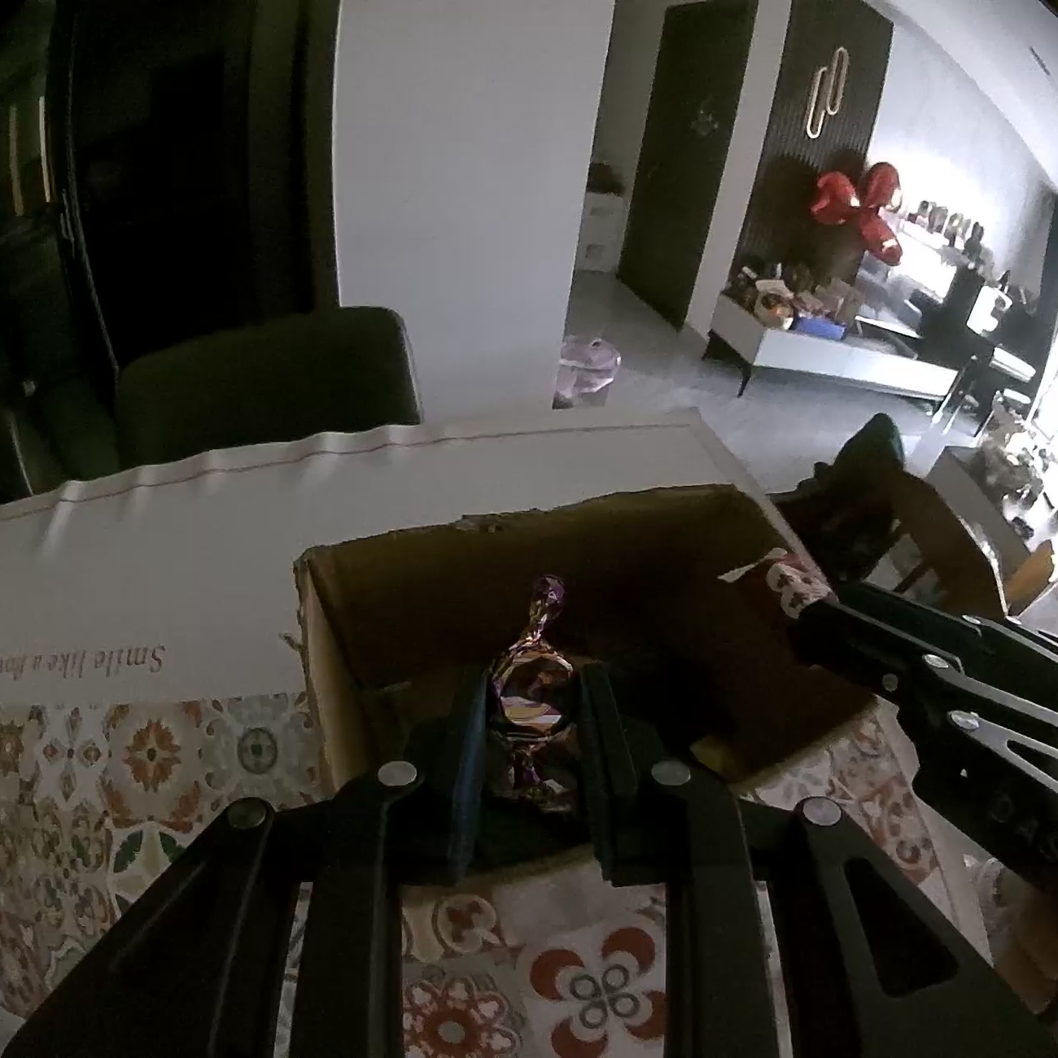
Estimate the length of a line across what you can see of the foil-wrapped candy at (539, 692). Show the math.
Actual span ≈ 1.9 cm
Edges: (489, 691), (571, 693)
Span in pixels = √((571 - 489)² + (693 - 691)²) = 82 px
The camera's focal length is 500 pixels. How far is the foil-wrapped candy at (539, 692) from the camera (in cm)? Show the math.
Depth = focal length · actual span / span in pixels = 500 · 1.9 / 82 = 11.6 cm
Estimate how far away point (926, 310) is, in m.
2.295
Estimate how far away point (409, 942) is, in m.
0.217
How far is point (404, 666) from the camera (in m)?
0.293
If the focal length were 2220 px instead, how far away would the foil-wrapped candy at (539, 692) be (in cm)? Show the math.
Depth = focal length · actual span / span in pixels = 2220 · 1.9 / 82 = 51.4 cm
